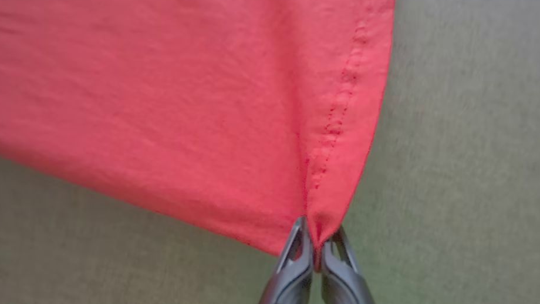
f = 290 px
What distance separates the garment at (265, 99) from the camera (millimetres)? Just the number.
152

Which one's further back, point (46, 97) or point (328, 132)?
point (46, 97)

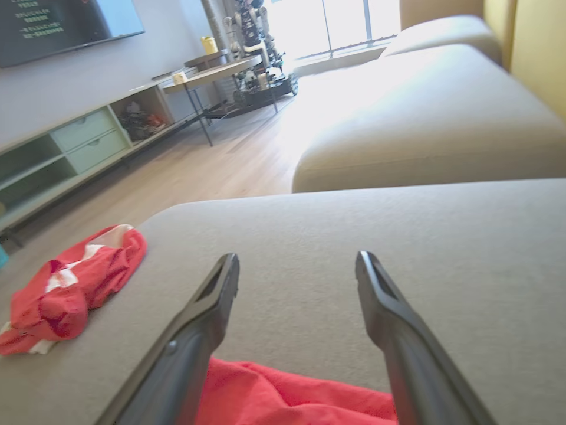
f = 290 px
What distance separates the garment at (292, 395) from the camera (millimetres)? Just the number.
202

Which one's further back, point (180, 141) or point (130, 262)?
point (180, 141)

